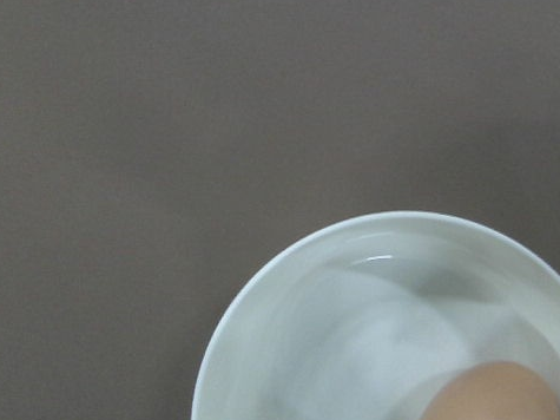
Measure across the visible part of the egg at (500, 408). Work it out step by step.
Real size ≈ 3.9 cm
Edge pixels: (426, 408), (559, 408)
Size in the image = 559 - 426 = 133 px
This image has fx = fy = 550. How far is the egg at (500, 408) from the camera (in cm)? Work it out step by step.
Distance = focal length * real size / size in the image = 550 * 3.9 / 133 = 16.1 cm
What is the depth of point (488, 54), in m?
0.198
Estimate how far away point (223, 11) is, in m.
0.199
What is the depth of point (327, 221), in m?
0.195
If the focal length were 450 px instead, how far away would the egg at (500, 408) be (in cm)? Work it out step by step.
Distance = focal length * real size / size in the image = 450 * 3.9 / 133 = 13.2 cm
